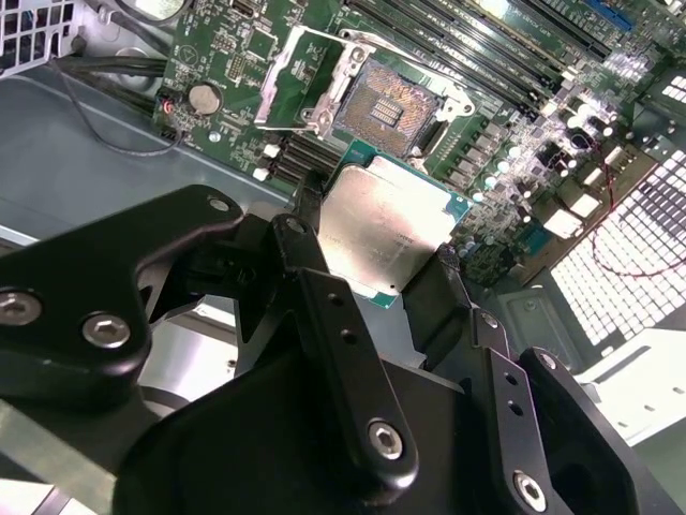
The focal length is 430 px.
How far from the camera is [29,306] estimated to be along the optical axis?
2.39 inches

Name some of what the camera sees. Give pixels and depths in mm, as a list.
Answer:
- cpu cover [281, 60]: 222 mm

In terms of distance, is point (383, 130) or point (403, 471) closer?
point (403, 471)

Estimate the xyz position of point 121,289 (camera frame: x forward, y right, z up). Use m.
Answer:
(0.070, -0.037, -0.006)

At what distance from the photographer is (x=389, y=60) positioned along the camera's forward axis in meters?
0.27

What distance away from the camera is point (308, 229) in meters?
0.12

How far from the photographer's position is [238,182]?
12.24 inches

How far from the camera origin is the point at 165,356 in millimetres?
388

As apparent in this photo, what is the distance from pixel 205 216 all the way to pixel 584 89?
281 millimetres

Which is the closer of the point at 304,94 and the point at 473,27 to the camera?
the point at 473,27

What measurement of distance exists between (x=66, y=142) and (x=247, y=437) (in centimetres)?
25.8

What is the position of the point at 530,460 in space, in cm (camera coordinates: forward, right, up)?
(7.4, 3.3, -3.6)

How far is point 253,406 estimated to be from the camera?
6.9 centimetres

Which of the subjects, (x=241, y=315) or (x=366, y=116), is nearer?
(x=241, y=315)

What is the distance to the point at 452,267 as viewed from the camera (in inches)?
5.89

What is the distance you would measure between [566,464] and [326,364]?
0.06 metres

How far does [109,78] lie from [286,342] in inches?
11.61

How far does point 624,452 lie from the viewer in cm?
8.9
